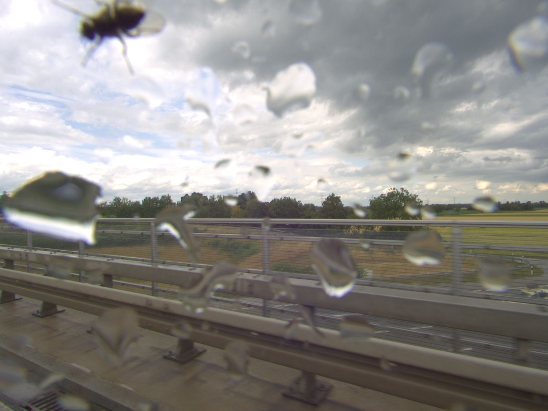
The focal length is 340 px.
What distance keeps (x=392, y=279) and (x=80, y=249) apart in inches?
1669

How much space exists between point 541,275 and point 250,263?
40.5m

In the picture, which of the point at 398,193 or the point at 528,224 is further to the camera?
the point at 398,193

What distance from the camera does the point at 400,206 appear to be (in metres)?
78.8

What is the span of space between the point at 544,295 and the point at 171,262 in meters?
35.3

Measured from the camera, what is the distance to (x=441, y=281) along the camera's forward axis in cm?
4078

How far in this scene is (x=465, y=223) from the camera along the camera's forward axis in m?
2.90

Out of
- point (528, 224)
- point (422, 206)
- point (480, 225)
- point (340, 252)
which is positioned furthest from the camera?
point (422, 206)

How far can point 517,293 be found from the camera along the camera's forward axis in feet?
100

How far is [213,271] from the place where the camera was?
50645mm

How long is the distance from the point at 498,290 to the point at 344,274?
52.0ft

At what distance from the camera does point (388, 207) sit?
7912 cm

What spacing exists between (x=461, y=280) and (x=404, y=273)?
8789 millimetres

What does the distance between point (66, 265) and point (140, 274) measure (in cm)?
4495

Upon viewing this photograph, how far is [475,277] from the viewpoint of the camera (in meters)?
42.6

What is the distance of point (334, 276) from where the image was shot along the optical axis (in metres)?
43.2

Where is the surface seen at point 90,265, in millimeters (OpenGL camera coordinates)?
(-2187, -693, -3949)

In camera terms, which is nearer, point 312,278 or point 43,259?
point 43,259

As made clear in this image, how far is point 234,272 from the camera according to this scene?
51327mm

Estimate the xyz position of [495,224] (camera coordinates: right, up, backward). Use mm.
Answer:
(1816, -147, -2804)

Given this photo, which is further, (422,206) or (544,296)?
(422,206)

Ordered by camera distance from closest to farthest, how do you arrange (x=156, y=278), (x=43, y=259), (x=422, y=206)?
(x=43, y=259) → (x=156, y=278) → (x=422, y=206)

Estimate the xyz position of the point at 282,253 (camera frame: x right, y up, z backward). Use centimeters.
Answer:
(165, -954, -6922)
